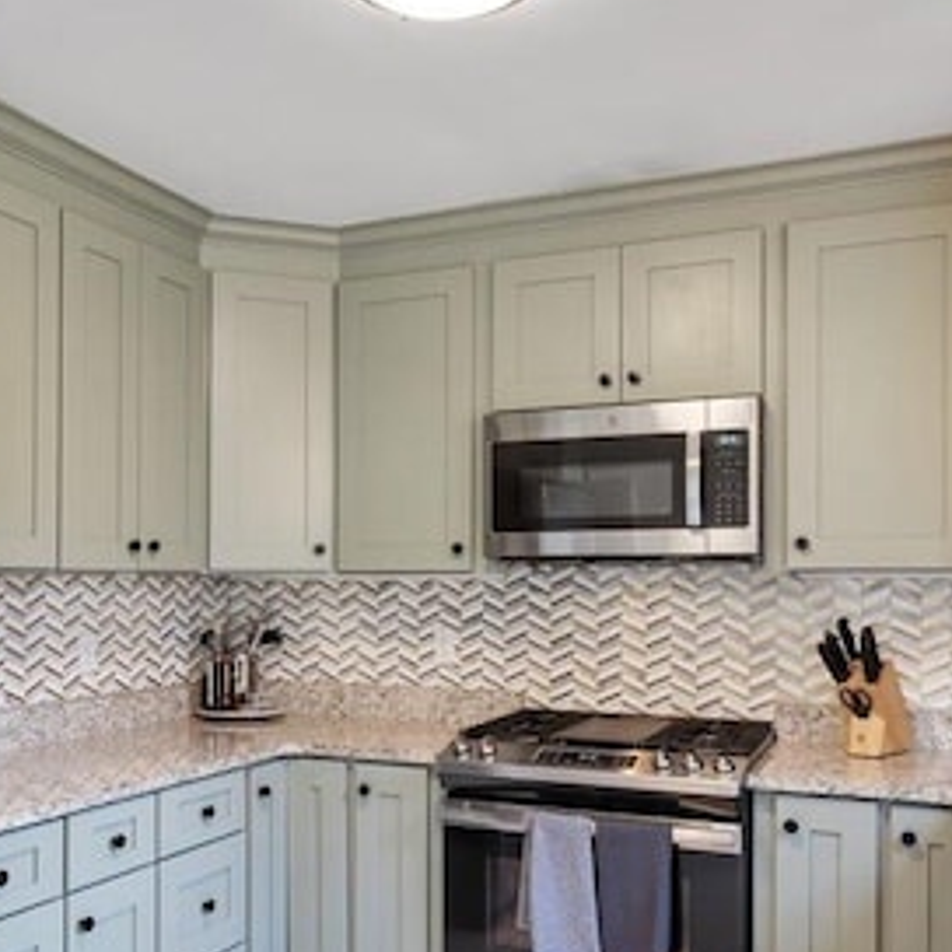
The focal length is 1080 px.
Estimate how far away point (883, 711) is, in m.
2.77
